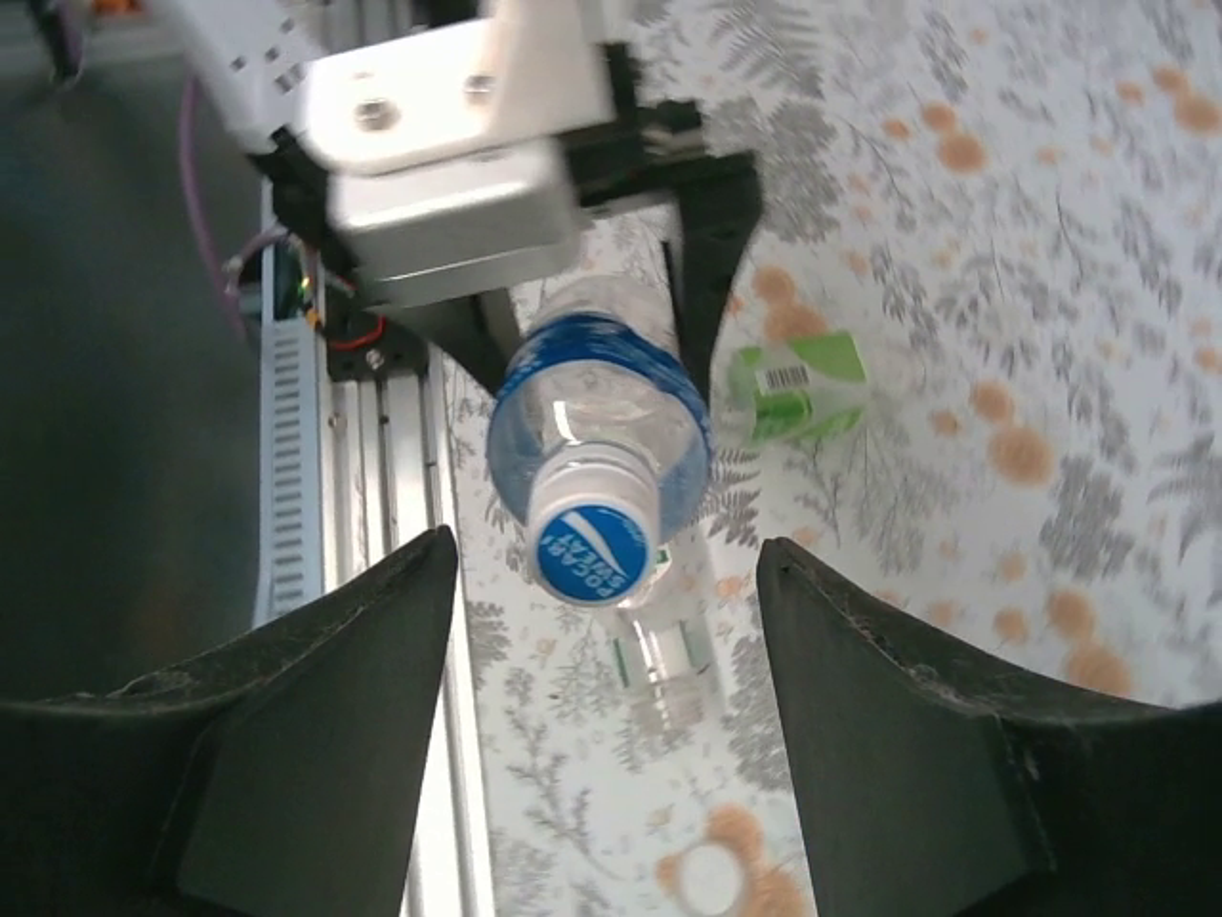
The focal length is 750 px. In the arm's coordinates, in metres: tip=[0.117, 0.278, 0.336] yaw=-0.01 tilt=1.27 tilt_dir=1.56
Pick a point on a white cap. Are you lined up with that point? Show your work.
White cap: at (596, 501)
Spot straight below the gripper: (607, 570)
Error right in the image ≈ -0.002 m
Error up in the image ≈ 0.013 m
Image right, in the arm's axes = (cos(yaw), sin(yaw)) = (cos(-0.01), sin(-0.01)) = (1.000, -0.010)
Image up, in the arm's axes = (-sin(yaw), cos(yaw)) = (0.010, 1.000)
Move = error right × image right + error up × image up = -0.002 × (1.000, -0.010) + 0.013 × (0.010, 1.000) = (-0.002, 0.013) m
New position = tip + move = (0.117, 0.278) + (-0.002, 0.013) = (0.115, 0.291) m
Length of the move = √((-0.002)² + 0.013²) = 0.013 m
Lined up (within 0.02 m)? 0.013 < 0.02, so yes
